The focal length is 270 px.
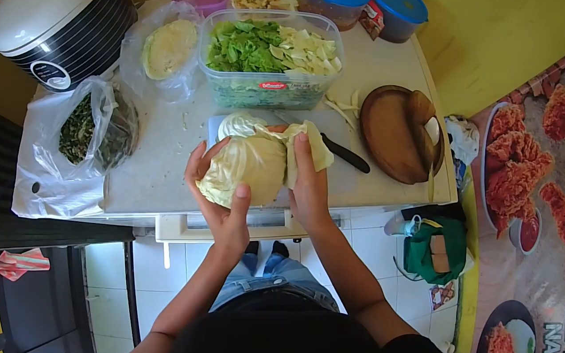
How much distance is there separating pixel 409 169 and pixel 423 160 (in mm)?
36

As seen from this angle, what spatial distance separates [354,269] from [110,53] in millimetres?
542

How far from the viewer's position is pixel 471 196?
1.39m

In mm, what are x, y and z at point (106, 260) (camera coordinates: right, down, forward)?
(-915, 432, 1164)

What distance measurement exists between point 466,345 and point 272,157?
71.88 inches

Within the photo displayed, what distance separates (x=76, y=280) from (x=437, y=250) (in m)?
1.85

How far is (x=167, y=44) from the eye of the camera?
1.351 ft

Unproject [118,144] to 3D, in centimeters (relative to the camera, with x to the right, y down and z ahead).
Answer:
(-26.2, -5.8, 38.1)

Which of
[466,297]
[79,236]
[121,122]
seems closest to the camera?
[121,122]

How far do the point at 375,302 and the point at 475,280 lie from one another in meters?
1.44

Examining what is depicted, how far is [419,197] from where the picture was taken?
1.557 feet

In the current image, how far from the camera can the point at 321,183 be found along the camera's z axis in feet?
1.06

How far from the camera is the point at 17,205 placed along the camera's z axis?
13.64 inches

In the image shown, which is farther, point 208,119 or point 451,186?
point 451,186

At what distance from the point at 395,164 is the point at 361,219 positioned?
3.300ft

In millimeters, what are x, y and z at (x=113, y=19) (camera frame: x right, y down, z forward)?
(-271, -278, 339)

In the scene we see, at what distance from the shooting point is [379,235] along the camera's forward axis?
4.630 ft

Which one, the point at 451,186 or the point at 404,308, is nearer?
the point at 451,186

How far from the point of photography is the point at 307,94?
0.41 metres

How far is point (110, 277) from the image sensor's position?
1.16 m

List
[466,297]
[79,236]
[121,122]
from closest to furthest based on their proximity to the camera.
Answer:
[121,122] < [79,236] < [466,297]

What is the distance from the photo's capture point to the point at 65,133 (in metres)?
0.36
